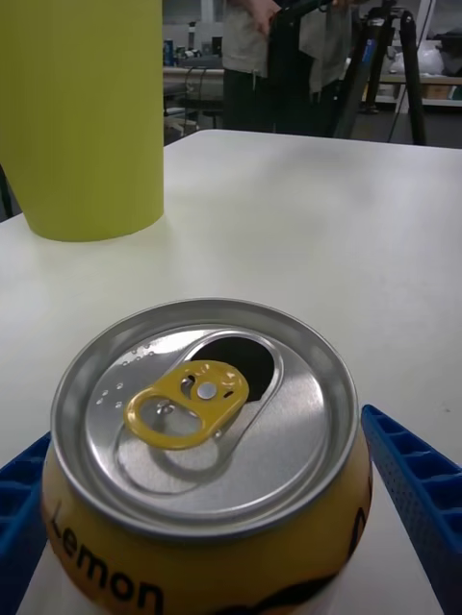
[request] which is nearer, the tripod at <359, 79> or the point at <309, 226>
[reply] the point at <309, 226>
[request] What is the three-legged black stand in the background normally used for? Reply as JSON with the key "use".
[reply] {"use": "holding a camera or other equipment steady"}
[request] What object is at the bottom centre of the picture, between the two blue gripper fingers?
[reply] An opened drink can
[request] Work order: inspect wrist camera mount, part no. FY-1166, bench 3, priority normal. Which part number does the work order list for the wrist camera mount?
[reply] FY-1166
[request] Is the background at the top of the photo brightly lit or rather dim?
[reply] Rather dim
